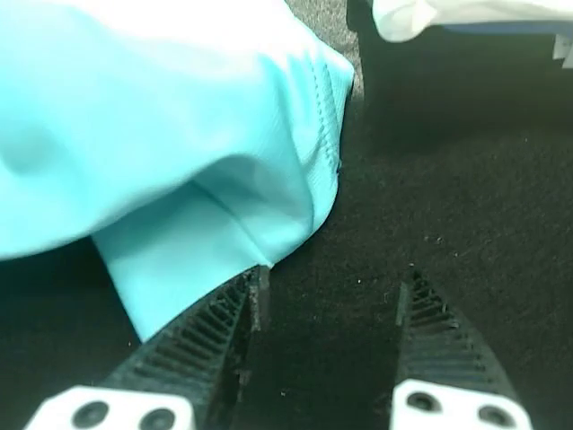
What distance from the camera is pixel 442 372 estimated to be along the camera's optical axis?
0.286 feet

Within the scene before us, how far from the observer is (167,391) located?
0.275 ft

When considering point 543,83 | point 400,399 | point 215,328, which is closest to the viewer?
point 400,399

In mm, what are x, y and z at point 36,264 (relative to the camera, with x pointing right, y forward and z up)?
(-117, 191, -23)

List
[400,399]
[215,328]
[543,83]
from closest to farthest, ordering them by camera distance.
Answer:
[400,399], [215,328], [543,83]

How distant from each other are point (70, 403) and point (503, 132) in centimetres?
18.0

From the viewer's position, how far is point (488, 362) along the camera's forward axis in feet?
0.294

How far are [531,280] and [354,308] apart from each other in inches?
3.20

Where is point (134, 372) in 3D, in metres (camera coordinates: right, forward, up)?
(-0.033, 0.088, -0.034)

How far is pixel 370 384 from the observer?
0.200m

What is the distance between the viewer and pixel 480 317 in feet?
0.633

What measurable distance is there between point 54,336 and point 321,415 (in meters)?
0.136

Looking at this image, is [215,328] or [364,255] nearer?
[215,328]

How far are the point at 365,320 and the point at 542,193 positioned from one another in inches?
3.78

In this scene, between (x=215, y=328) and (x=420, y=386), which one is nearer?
(x=420, y=386)

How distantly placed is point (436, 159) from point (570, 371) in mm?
124

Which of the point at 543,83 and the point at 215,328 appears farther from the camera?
the point at 543,83

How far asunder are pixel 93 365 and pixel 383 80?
19.0 cm

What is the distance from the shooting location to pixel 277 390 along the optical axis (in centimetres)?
20.1

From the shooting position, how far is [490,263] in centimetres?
18.8

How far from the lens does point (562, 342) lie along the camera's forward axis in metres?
0.195

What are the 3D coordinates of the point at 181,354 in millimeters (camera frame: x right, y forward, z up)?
(-24, 94, -32)

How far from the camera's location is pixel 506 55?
6.63 inches
